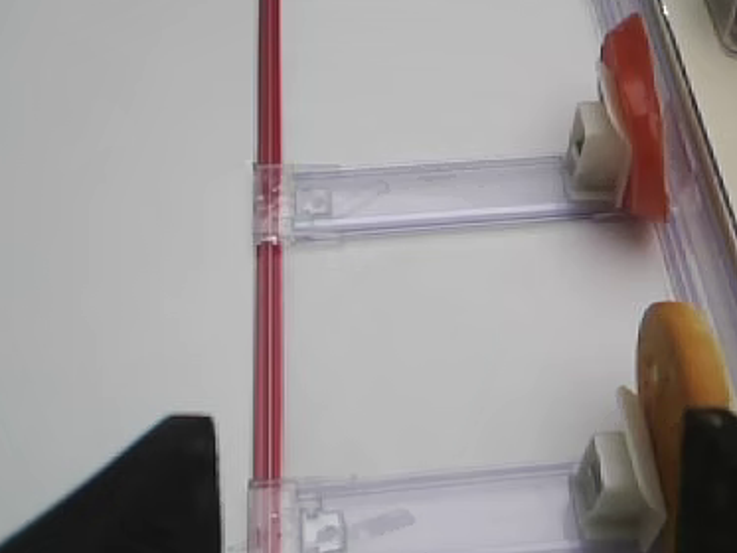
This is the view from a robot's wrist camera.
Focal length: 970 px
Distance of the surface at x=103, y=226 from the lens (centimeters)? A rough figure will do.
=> Roughly 41 centimeters.
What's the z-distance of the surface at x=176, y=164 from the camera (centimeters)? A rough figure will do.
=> Looks like 43 centimeters.
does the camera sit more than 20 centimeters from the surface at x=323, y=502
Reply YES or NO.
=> YES
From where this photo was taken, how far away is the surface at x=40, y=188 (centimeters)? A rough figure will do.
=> It's roughly 42 centimeters from the lens.
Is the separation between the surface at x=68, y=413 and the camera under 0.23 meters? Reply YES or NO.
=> NO
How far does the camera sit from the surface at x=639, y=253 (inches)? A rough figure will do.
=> Depth: 15 inches.
